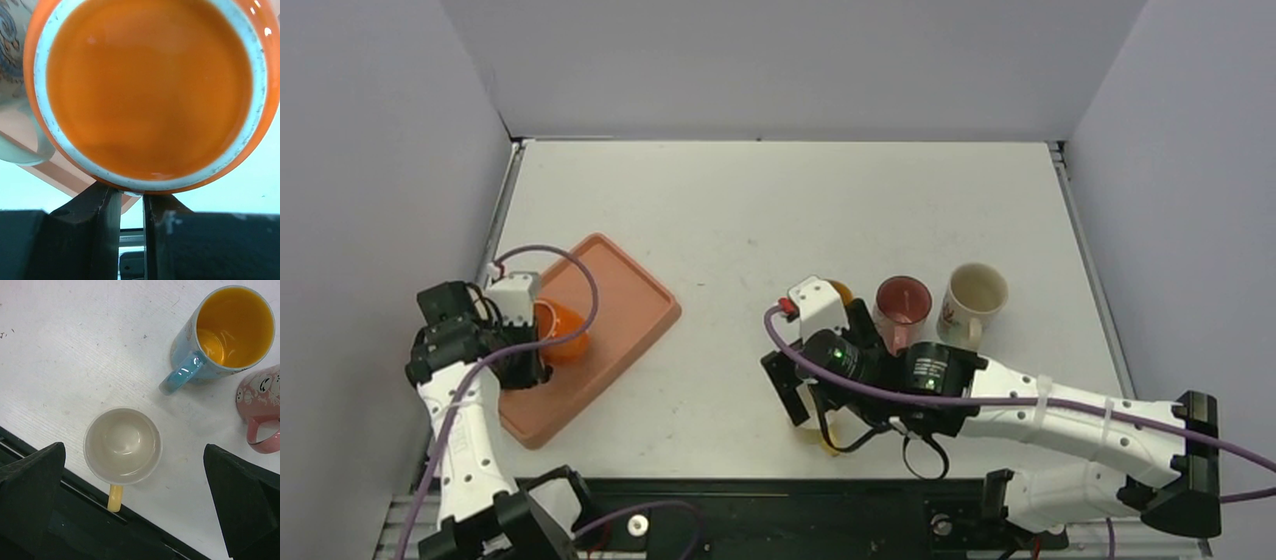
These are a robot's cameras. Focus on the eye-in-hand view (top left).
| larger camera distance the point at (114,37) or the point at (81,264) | point at (114,37) |
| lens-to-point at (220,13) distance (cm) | 6.4 |
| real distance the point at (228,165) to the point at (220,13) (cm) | 4.8 |
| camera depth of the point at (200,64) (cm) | 7.2 |
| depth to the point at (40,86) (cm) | 7.8 |
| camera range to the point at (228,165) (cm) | 8.1 |
